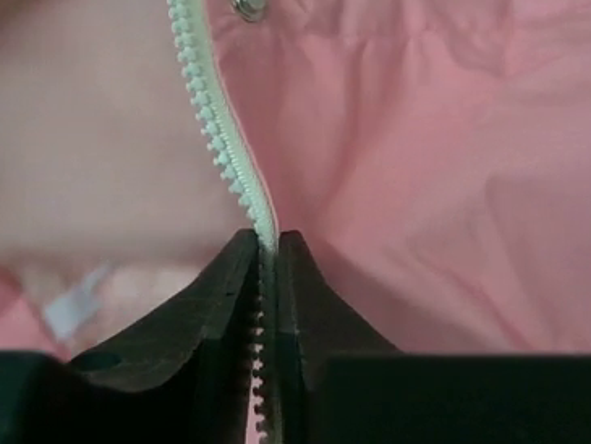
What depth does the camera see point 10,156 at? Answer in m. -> About 0.297 meters.
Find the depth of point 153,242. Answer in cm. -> About 28.2 centimeters.
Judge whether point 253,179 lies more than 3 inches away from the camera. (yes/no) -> Yes.
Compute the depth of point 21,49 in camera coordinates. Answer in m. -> About 0.293 meters.
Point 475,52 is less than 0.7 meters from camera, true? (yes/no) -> Yes.
